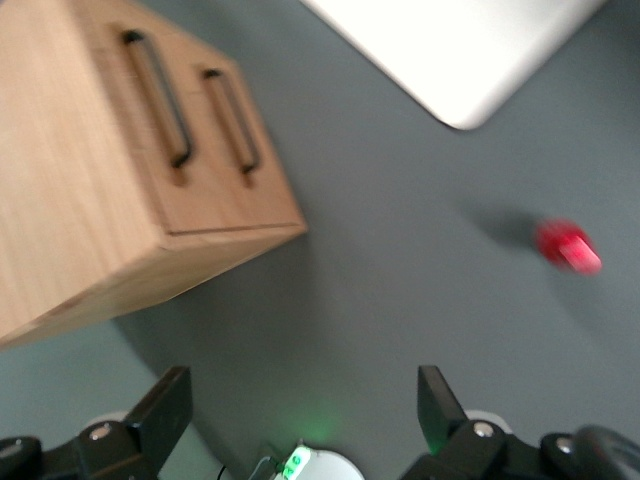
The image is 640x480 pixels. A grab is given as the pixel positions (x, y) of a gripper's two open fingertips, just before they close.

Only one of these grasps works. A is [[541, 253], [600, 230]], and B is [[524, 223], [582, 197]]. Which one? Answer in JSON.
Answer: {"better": "A", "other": "misses"}

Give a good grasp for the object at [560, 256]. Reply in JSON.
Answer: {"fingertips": [[559, 221], [582, 279]]}

